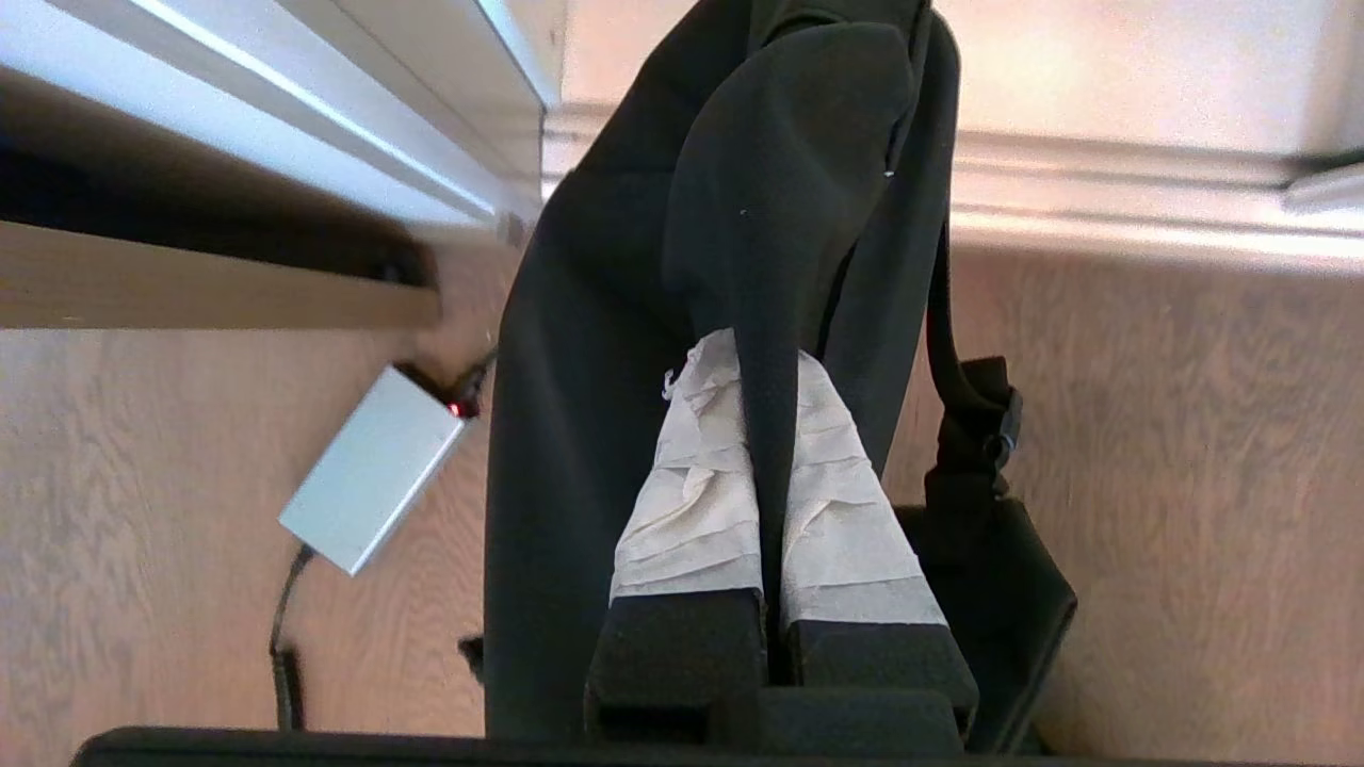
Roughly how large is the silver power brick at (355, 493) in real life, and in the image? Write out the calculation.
Real size ≈ 21.1 cm
Endpoints: (314, 551), (430, 393)
Apparent size = sqrt((430 - 314)^2 + (551 - 393)^2) = 196 px
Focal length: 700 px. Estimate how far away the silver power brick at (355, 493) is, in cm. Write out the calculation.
Distance from the camera = focal length * real size / apparent size = 700 * 21.1 / 196 = 75.4 cm
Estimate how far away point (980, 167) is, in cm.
68.1
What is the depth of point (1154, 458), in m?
0.778
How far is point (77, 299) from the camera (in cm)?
29.6
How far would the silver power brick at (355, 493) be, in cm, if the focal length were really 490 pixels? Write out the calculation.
Distance from the camera = focal length * real size / apparent size = 490 * 21.1 / 196 = 52.8 cm
